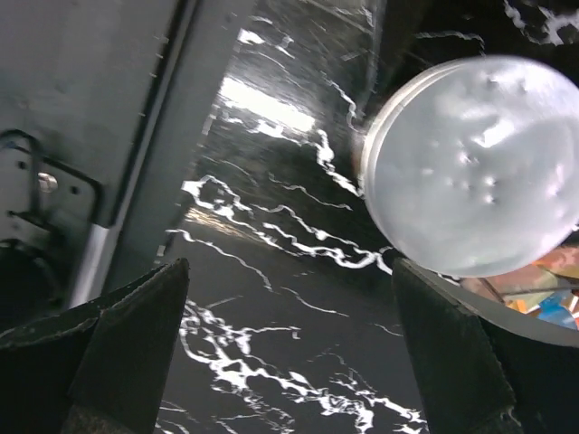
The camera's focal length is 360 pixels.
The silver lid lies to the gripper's right.
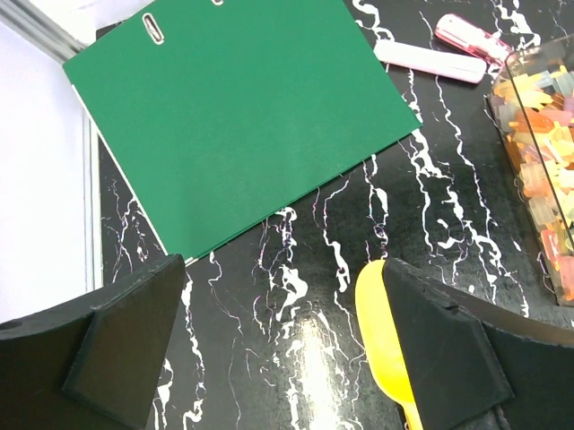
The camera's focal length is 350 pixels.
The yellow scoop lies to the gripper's right.
